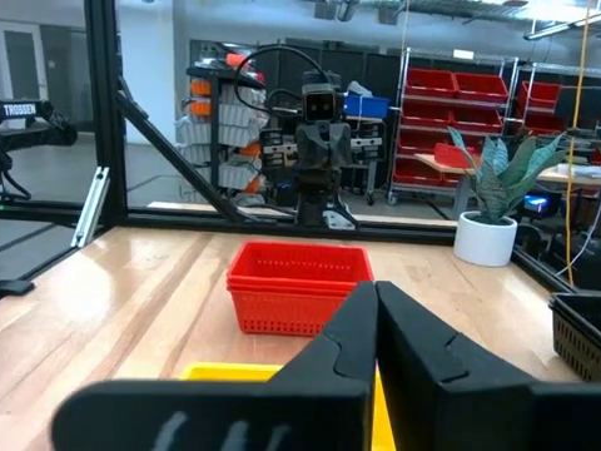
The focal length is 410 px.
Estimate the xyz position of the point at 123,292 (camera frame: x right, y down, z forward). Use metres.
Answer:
(-0.217, 0.083, 0.518)

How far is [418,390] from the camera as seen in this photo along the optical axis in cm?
6.6

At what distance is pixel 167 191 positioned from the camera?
10.841 feet

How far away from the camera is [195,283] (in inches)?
21.63

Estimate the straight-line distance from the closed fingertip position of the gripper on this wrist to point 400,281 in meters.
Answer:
0.499

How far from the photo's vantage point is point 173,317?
46.3cm

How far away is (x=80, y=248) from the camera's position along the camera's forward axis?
650 mm

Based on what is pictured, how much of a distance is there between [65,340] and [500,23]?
491.7cm

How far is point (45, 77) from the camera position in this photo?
395.2cm

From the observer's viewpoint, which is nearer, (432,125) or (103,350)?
(103,350)

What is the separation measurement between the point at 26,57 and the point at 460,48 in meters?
4.209

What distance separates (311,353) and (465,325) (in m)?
0.459

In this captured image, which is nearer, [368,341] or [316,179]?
[368,341]

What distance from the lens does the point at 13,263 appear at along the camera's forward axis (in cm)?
235.5

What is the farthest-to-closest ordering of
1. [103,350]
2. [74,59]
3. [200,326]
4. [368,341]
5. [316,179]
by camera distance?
[74,59] > [316,179] > [200,326] > [103,350] > [368,341]

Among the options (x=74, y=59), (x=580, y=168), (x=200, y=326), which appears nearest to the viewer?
(x=200, y=326)

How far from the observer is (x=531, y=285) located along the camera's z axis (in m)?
0.590

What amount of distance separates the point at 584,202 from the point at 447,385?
380.5cm

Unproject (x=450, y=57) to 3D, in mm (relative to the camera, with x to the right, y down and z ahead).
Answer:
(1533, -1720, 4043)

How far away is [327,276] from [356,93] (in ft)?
12.450

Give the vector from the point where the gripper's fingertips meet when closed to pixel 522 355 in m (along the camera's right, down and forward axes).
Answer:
(0.219, 0.119, 0.306)

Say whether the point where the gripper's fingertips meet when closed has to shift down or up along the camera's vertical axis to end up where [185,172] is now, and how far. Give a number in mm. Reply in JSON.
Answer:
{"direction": "up", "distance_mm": 112}

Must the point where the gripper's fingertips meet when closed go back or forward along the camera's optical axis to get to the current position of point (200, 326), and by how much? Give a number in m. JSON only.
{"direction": "forward", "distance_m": 0.340}

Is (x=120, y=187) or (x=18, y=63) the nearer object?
(x=120, y=187)

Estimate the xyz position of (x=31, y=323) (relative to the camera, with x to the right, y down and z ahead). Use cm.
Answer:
(-27.8, 10.2, 44.2)

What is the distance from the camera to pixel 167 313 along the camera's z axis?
1.547ft

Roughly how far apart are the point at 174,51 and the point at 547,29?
387.0cm
